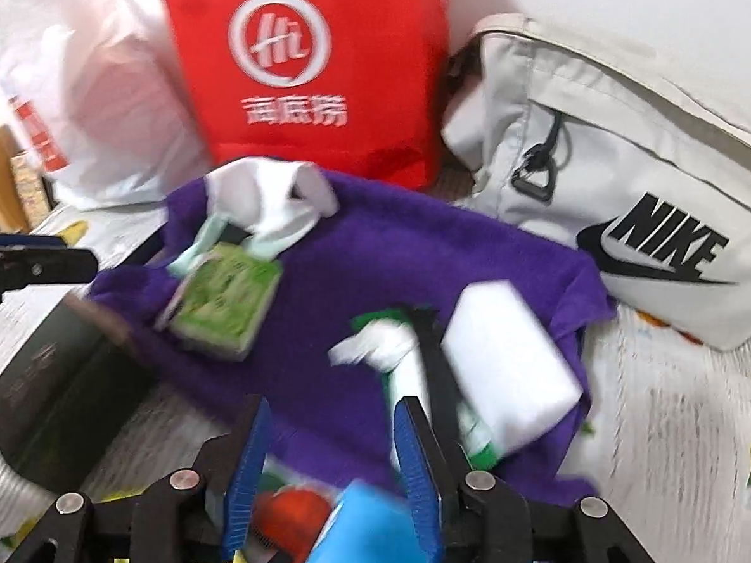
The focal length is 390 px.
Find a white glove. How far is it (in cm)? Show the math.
Location: (270, 199)
Endpoints: (231, 223), (312, 164)
Apparent size = √((312 - 231)² + (223 - 164)²) = 100 px
Actual size ≈ 8.1 cm
Depth = focal length × actual size / apparent size = 390 × 8.1 / 100 = 31.6 cm
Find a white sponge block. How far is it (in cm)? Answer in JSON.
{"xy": [508, 370], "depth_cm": 17.5}
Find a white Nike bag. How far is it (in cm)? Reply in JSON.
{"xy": [635, 180], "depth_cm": 18.5}
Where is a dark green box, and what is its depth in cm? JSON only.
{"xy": [71, 383], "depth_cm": 18.8}
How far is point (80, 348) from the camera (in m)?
0.20
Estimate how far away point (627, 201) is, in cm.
19.4
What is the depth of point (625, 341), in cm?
22.8
